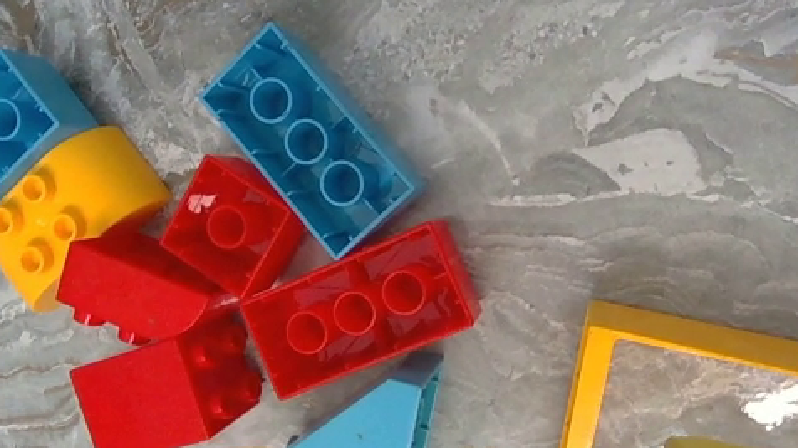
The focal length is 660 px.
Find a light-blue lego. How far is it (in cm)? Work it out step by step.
Location: (277, 99)
Opposite edges: (265, 175), (352, 101)
Apparent size = sqrt((352 - 265)^2 + (175 - 101)^2) = 114 px
True size ≈ 3.3 cm
Depth = focal length * true size / apparent size = 660 * 3.3 / 114 = 19.1 cm
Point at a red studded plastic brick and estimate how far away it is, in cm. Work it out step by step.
Location: (399, 296)
Opposite edges: (260, 353), (463, 268)
Apparent size = sqrt((463 - 260)^2 + (353 - 268)^2) = 220 px
True size ≈ 6.6 cm
Depth = focal length * true size / apparent size = 660 * 6.6 / 220 = 19.8 cm
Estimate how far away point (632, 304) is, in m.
0.197
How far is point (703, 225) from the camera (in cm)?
19.3
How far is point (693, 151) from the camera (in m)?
0.191
